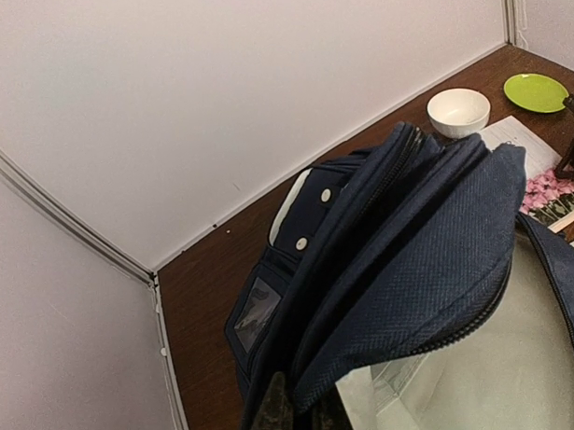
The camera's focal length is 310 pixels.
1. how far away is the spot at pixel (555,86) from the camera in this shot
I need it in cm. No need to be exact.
47
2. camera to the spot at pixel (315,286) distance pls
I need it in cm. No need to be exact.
9
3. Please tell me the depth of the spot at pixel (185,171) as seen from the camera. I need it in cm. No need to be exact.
60
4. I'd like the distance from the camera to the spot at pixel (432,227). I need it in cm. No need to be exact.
7
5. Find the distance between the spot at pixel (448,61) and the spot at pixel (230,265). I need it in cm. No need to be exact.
71
